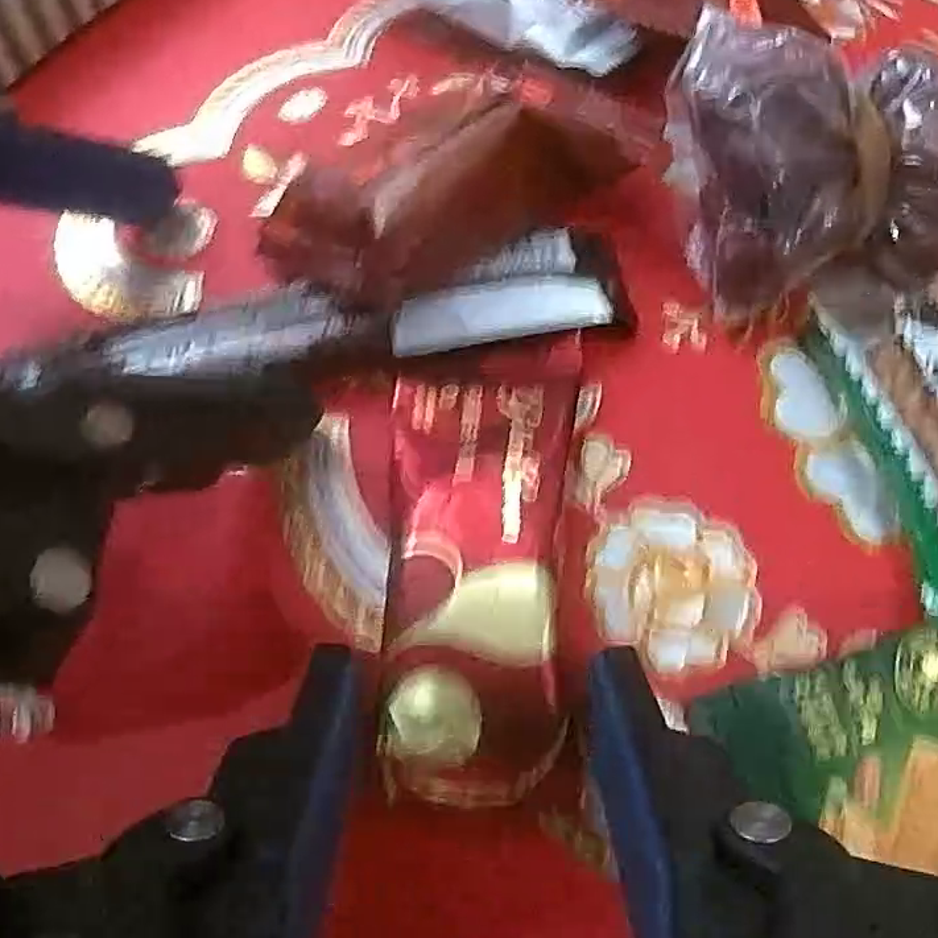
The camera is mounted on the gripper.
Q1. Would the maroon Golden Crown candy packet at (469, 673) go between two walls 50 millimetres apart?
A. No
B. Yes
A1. B. Yes

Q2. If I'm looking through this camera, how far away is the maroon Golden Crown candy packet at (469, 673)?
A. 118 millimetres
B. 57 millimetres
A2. A. 118 millimetres

